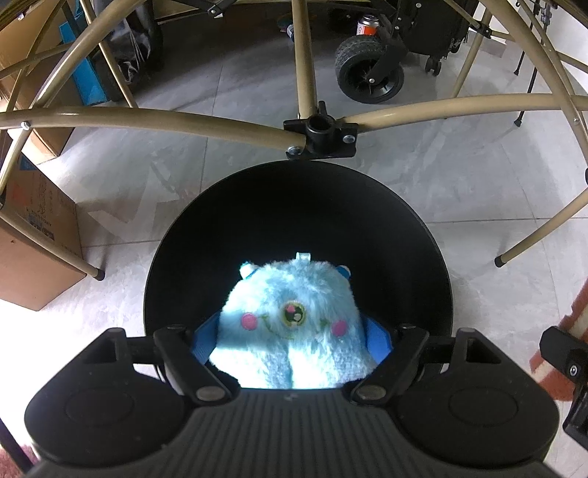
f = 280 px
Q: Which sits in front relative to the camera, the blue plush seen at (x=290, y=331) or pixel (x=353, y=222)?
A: The blue plush seen at (x=290, y=331)
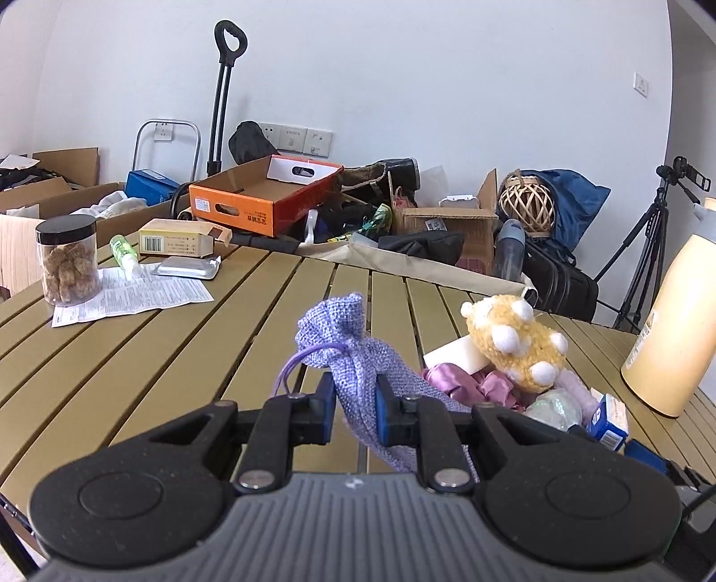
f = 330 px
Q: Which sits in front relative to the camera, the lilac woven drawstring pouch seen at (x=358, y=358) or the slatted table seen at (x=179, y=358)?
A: The lilac woven drawstring pouch
